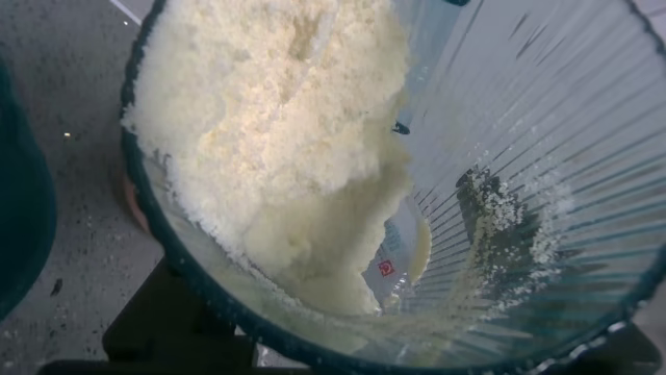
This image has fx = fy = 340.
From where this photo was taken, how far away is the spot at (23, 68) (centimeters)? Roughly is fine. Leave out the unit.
24
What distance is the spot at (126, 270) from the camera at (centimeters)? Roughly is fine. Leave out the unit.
26
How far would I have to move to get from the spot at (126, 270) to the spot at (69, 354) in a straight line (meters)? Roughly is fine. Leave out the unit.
0.06
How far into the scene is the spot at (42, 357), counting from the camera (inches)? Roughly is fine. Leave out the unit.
8
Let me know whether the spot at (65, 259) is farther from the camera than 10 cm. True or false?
True.
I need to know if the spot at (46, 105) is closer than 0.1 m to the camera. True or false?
False.
